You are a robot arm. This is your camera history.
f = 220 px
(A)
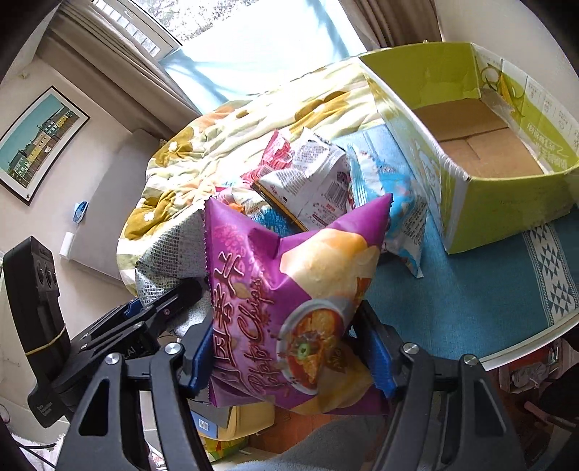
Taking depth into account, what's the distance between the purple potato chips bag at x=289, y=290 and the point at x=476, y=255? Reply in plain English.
About 22.7 centimeters, straight-line.
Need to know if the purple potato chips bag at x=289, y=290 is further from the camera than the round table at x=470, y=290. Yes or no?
no
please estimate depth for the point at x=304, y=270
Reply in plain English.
7.6 centimeters, roughly.
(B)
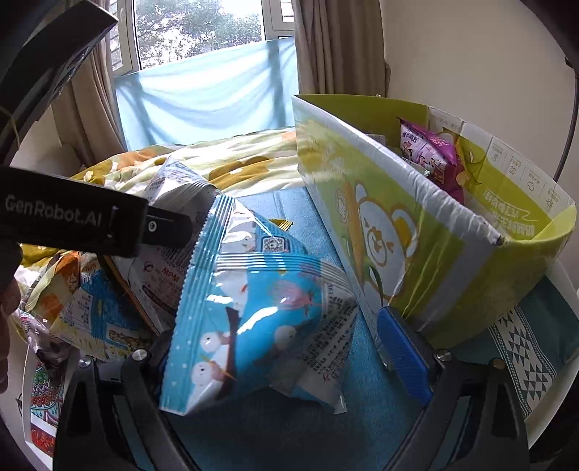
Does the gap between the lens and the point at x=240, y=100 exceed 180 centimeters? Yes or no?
no
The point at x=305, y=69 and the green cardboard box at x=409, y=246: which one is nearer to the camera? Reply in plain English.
It's the green cardboard box at x=409, y=246.
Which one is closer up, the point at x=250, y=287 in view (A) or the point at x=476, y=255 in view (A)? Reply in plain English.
The closer one is the point at x=250, y=287 in view (A).
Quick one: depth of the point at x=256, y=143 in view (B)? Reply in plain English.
The point at x=256, y=143 in view (B) sits about 82.8 centimeters away.
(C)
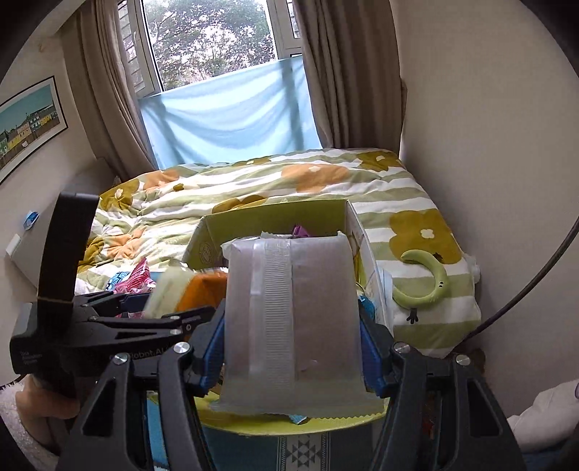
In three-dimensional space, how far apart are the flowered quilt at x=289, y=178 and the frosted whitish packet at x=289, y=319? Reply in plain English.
It comes to 86.6 centimeters.
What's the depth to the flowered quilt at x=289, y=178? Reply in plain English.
Close to 89.9 centimeters.
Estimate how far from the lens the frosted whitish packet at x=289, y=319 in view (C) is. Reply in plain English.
I'd say 9.7 centimeters.
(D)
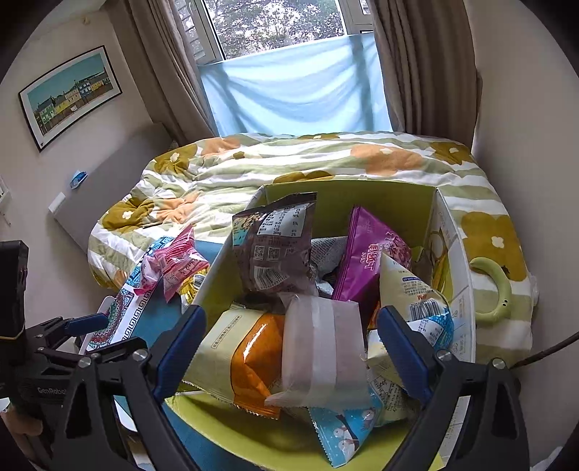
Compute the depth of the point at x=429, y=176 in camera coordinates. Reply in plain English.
Estimated at 65.7 centimeters.
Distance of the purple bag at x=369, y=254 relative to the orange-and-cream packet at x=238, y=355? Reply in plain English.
It's about 15.4 centimeters.
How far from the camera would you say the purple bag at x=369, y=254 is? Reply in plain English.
21.5 centimeters, roughly.
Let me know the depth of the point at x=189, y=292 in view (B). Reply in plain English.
8.4 centimeters from the camera.
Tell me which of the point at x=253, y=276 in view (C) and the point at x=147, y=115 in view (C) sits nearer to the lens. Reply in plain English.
The point at x=253, y=276 in view (C), by the look of it.
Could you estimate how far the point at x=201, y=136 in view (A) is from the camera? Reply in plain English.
It's 101.3 centimeters away.
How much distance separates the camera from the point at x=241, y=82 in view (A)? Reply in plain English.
113.2 centimeters from the camera.
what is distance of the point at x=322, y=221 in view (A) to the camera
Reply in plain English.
Maybe 20.1 centimeters.
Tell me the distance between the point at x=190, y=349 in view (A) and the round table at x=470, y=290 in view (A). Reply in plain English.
roughly 24.3 centimeters
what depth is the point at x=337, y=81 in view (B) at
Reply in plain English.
I'd estimate 103.1 centimeters.
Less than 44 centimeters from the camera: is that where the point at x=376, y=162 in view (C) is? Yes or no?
no
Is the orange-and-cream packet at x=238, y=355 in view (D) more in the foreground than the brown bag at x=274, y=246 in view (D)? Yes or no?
yes
